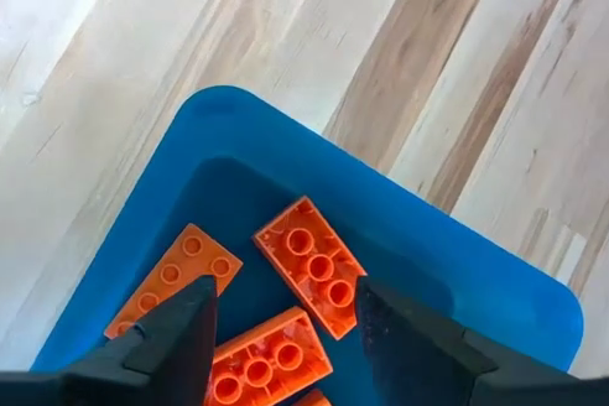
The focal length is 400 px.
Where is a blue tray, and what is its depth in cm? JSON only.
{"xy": [238, 161], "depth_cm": 20.4}
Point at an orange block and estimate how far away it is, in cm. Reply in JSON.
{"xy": [271, 360], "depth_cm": 19.7}
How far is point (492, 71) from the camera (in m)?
0.228
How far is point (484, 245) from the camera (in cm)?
16.2
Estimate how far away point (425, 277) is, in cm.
22.0
